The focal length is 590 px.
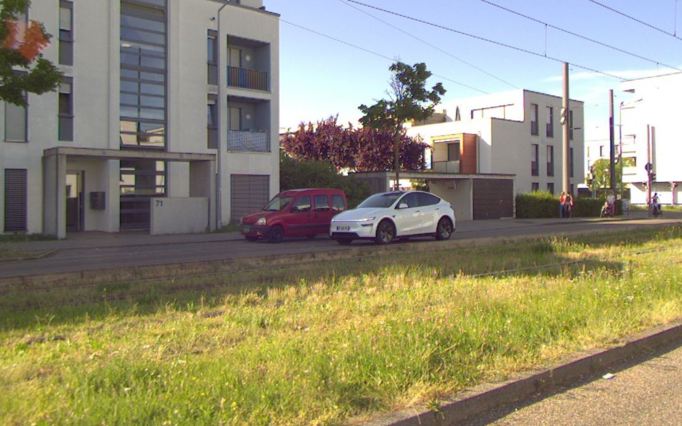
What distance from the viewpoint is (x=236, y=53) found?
28660 millimetres

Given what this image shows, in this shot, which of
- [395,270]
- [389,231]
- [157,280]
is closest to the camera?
[157,280]

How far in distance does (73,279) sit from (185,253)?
4213mm

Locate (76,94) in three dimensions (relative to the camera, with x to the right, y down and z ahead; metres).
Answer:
(-10.16, -4.38, 21.87)

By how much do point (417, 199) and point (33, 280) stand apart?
11897 millimetres

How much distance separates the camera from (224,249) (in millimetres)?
15166

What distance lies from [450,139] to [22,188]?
3107 centimetres

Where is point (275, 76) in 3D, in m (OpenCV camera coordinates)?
(-3.22, -6.44, 28.56)

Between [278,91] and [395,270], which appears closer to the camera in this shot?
[395,270]

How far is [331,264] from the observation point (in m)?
11.7

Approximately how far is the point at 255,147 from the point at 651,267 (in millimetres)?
21034

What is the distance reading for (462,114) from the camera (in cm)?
4839

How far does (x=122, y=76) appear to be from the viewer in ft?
76.6

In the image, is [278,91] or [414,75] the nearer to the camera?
[414,75]

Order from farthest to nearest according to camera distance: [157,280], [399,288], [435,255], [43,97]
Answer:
[43,97], [435,255], [157,280], [399,288]

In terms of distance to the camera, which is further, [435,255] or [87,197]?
[87,197]

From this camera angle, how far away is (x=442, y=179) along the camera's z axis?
113ft

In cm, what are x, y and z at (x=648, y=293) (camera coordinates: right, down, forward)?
(353, 89, 719)

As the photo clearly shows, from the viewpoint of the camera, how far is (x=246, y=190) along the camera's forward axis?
2773 centimetres

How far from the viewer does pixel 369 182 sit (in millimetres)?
30889

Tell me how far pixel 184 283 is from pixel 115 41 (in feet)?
55.4

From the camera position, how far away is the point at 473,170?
1365 inches

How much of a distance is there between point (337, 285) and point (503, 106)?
39.4m
